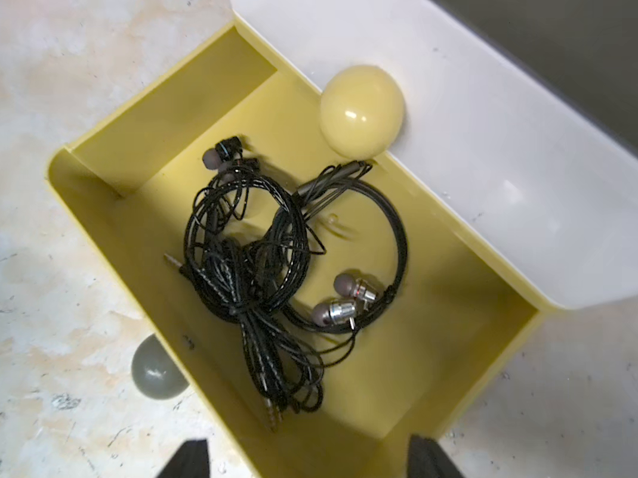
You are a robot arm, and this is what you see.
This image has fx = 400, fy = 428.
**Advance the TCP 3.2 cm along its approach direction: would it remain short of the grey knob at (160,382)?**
yes

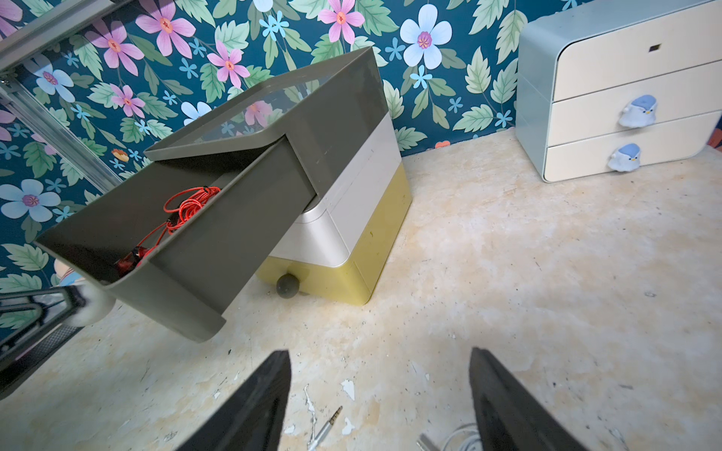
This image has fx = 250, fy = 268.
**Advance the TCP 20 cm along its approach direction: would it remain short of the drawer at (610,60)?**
yes

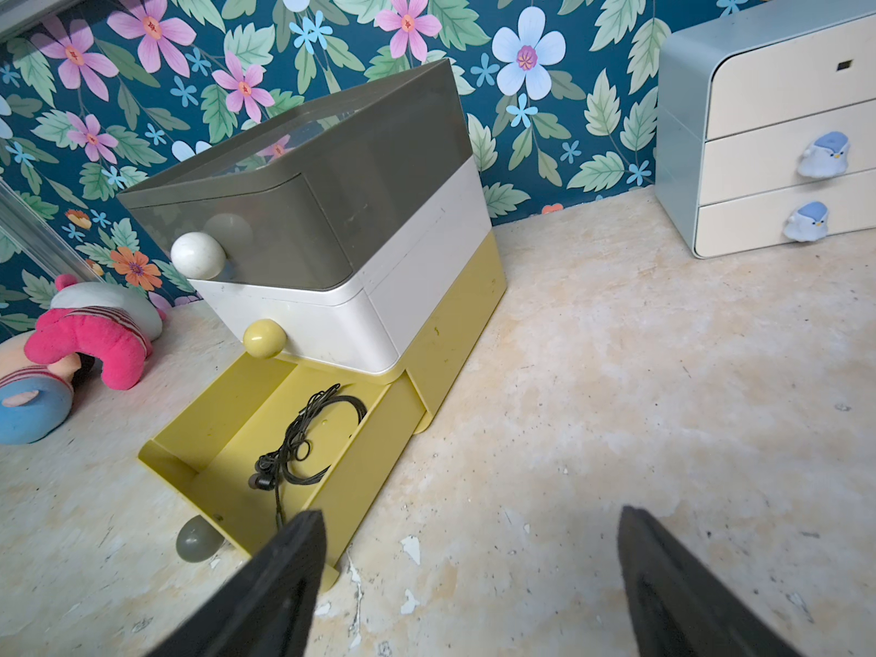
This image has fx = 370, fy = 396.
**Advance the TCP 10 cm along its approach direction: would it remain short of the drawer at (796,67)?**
yes

